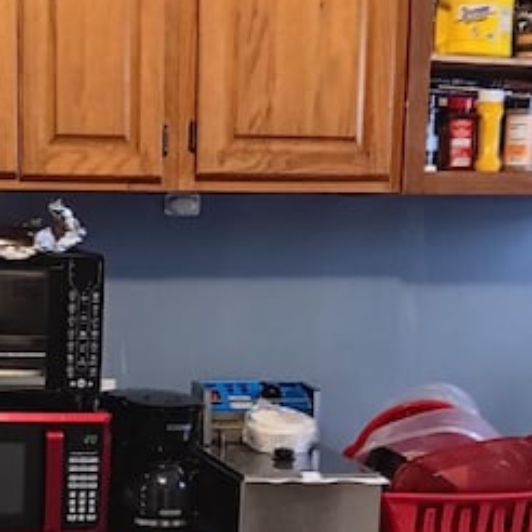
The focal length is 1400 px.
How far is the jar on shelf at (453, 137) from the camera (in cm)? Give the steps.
Opposite edges: (456, 93), (456, 170)
Real size ≈ 15.1 cm
Size in the image = 170 - 93 = 77 px
Distance = focal length · real size / size in the image = 1400 · 15.1 / 77 = 274.5 cm
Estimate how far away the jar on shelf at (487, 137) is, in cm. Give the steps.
Opposite edges: (490, 89), (485, 173)
Real size ≈ 16.6 cm
Size in the image = √((490 - 485)² + (173 - 89)²) = 84 px
Distance = focal length · real size / size in the image = 1400 · 16.6 / 84 = 276.7 cm
